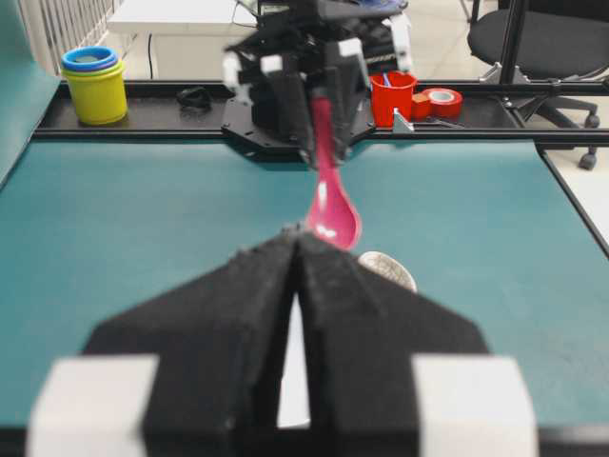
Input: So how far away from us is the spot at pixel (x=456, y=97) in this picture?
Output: The picture puts the spot at pixel (x=456, y=97) at a depth of 90.1 cm.
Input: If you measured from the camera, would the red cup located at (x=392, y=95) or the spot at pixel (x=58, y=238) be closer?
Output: Between the spot at pixel (x=58, y=238) and the red cup located at (x=392, y=95), the nearer to the camera turns out to be the spot at pixel (x=58, y=238).
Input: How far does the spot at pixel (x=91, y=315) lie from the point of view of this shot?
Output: The estimated depth of the spot at pixel (x=91, y=315) from the camera is 55.8 cm.
